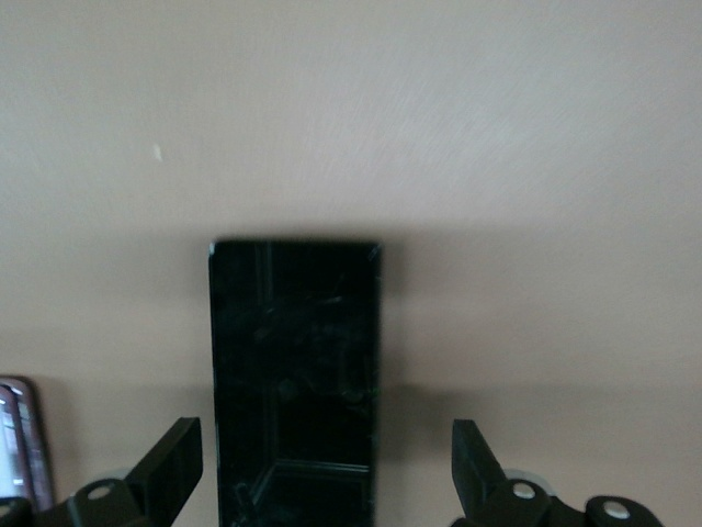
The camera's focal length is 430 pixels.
Centering the tool tip on the slim black phone @ (296, 306) calls for a sideways translation of 0.5in left.
